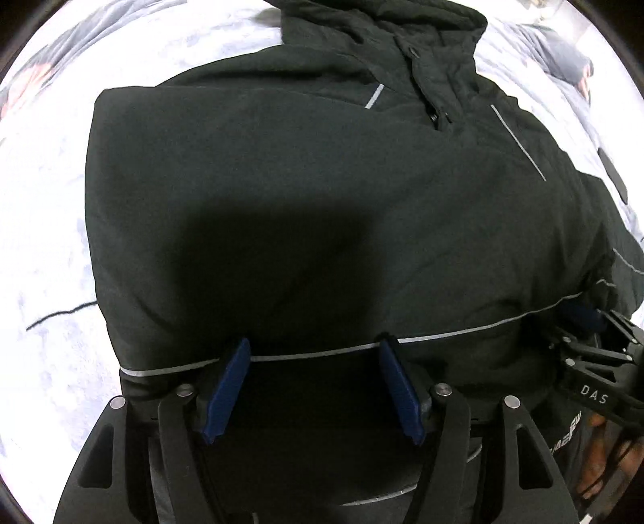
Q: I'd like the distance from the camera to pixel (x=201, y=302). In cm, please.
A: 9.8 cm from the camera.
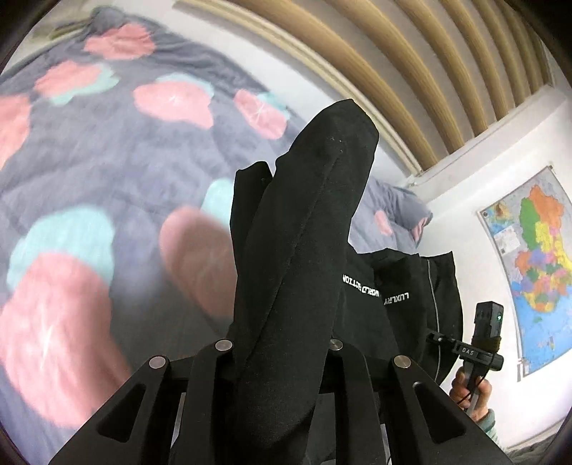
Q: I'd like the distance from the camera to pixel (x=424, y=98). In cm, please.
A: 62.1 cm from the camera.
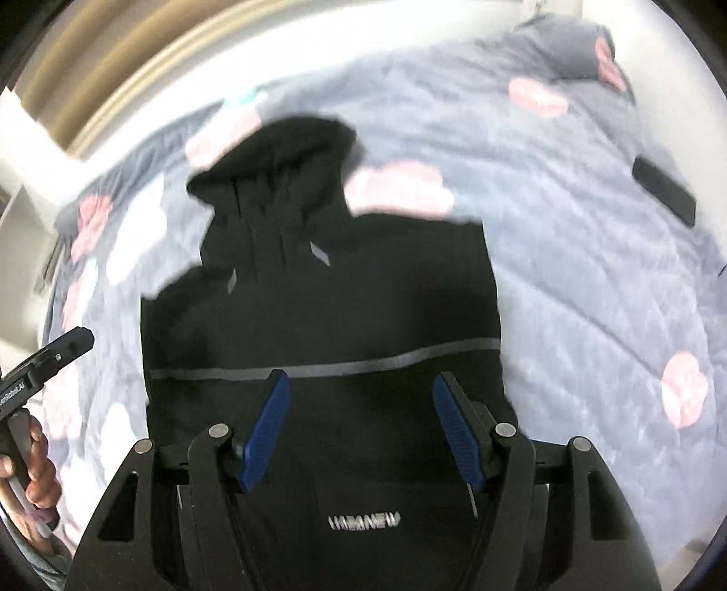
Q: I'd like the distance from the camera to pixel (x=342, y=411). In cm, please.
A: 25.6 cm from the camera.
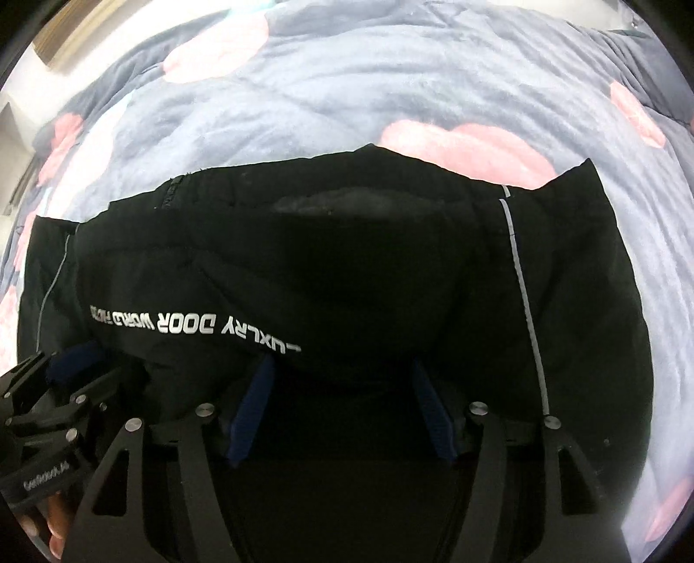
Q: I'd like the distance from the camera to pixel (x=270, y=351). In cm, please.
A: 11.5 cm from the camera.
